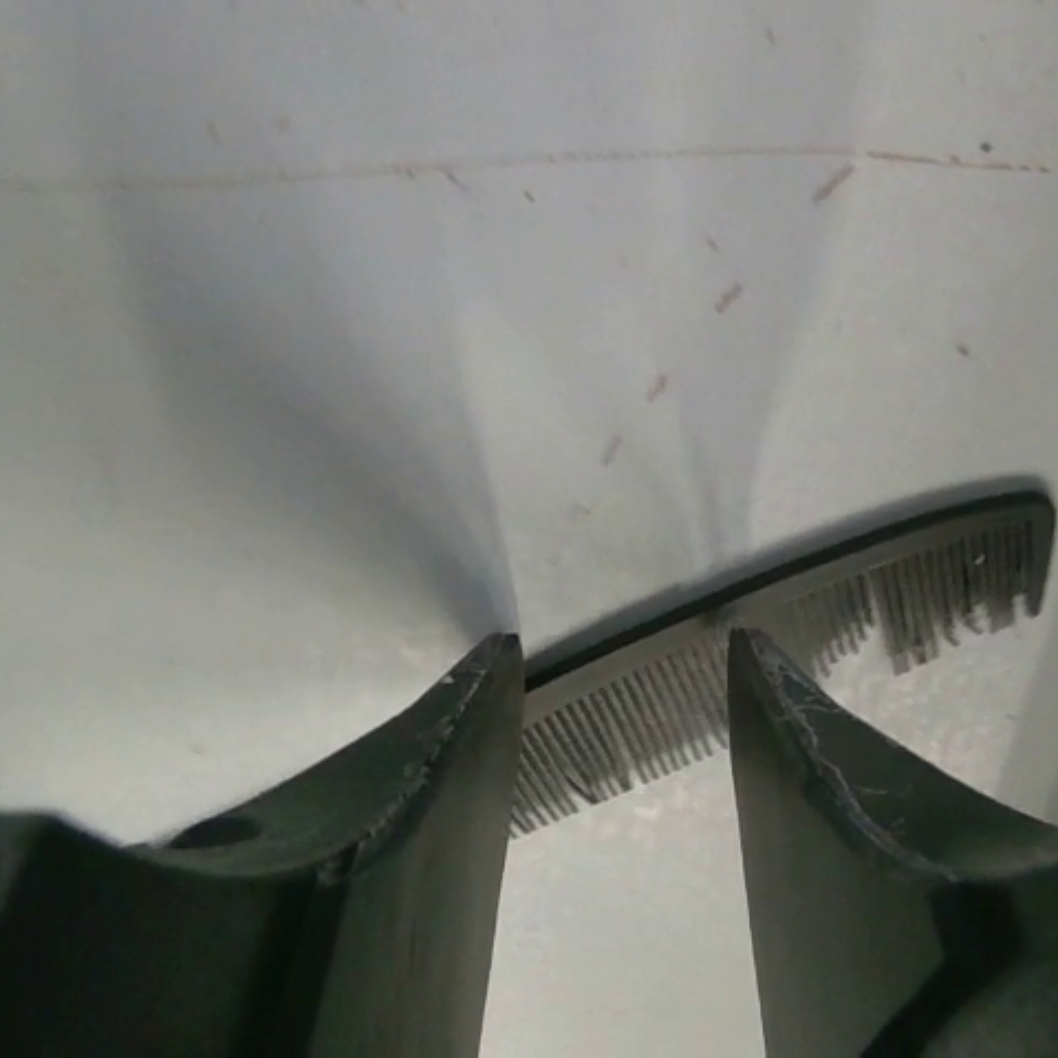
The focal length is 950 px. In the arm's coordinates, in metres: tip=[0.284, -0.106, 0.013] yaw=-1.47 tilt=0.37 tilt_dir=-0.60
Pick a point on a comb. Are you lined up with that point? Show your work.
Comb: at (933, 578)
Going straight down, the gripper lands at: (615, 630)
Offset right in the picture ≈ 0.057 m
Offset up in the picture ≈ -0.001 m
Picture right, in the arm's axes = (cos(yaw), sin(yaw)) = (cos(-1.47), sin(-1.47)) = (0.101, -0.995)
Picture up, in the arm's axes = (-sin(yaw), cos(yaw)) = (0.995, 0.101)
Move = offset right · picture right + offset up · picture up = 0.057 · (0.101, -0.995) + (-0.001) · (0.995, 0.101) = (0.005, -0.057) m
Target = tip + move = (0.284, -0.106) + (0.005, -0.057) = (0.289, -0.163) m
Length of the move = √(0.005² + (-0.057)²) = 0.057 m
Lined up (within 0.02 m)? 0.057 ≥ 0.02, so no
